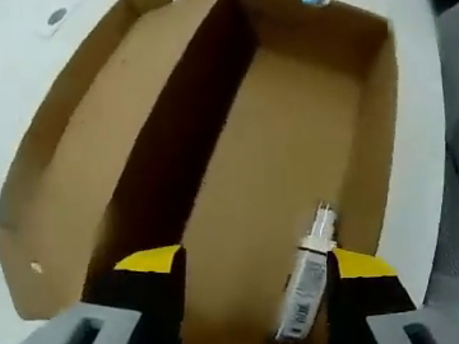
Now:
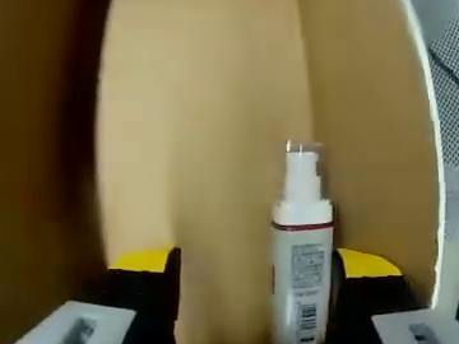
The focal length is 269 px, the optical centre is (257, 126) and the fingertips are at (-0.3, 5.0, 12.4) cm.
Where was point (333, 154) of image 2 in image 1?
[346, 217]
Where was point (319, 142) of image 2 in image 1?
[342, 210]
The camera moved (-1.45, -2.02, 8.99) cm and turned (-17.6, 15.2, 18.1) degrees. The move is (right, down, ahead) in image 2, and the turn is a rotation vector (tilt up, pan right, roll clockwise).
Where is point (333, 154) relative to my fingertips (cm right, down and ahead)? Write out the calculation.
Match in image 1: (346, 217)
Lens distortion: too large to triangulate
Depth by eye ≈ 13.2 cm
Right of the camera = (x - centre x) · depth / focal length = (333 - 257) · 13.2 / 269 = 3.7 cm
Down from the camera = (y - centre y) · depth / focal length = (154 - 126) · 13.2 / 269 = 1.4 cm
From the fingertips = (right, down, depth) - fingertips = (3.7, 1.4, 13.2) - (-0.3, 5.0, 12.4) = (4.0, -3.6, 0.8) cm
Between the fingers? no
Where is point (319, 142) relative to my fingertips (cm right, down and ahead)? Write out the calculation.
Match in image 1: (342, 210)
Lens distortion: too large to triangulate
Depth by eye ≈ 14.7 cm
Right of the camera = (x - centre x) · depth / focal length = (319 - 257) · 14.7 / 269 = 3.4 cm
Down from the camera = (y - centre y) · depth / focal length = (142 - 126) · 14.7 / 269 = 0.9 cm
From the fingertips = (right, down, depth) - fingertips = (3.4, 0.9, 14.7) - (-0.3, 5.0, 12.4) = (3.7, -4.1, 2.3) cm
Between the fingers? no
